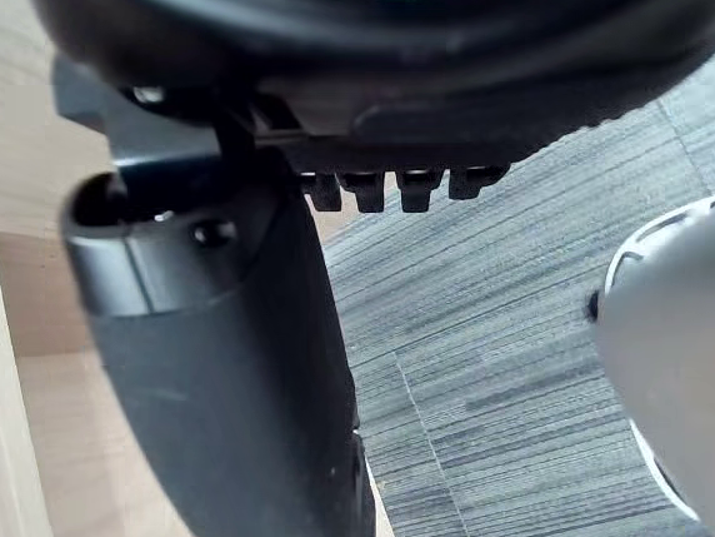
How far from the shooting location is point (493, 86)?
0.159ft

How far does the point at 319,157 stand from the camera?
0.229 ft

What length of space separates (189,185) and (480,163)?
0.057m

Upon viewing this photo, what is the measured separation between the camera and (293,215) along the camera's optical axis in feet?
0.205

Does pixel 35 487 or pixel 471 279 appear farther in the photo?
pixel 471 279

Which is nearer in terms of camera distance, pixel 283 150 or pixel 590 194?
pixel 283 150

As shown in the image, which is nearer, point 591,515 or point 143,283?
point 143,283

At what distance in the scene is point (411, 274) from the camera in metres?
0.623

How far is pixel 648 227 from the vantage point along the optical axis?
1.612ft

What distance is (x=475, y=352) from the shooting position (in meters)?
0.572

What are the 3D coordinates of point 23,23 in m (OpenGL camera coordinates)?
(-0.165, 0.121, -0.187)

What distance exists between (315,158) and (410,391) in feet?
1.937

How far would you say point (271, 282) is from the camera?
55 mm

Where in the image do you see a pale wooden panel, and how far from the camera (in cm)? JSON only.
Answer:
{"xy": [14, 379], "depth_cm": 26.4}

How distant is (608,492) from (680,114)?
0.518 metres

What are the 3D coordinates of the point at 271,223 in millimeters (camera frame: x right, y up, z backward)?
(-13, 7, -56)

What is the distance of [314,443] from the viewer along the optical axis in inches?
2.61

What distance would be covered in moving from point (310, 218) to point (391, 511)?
67.3 centimetres
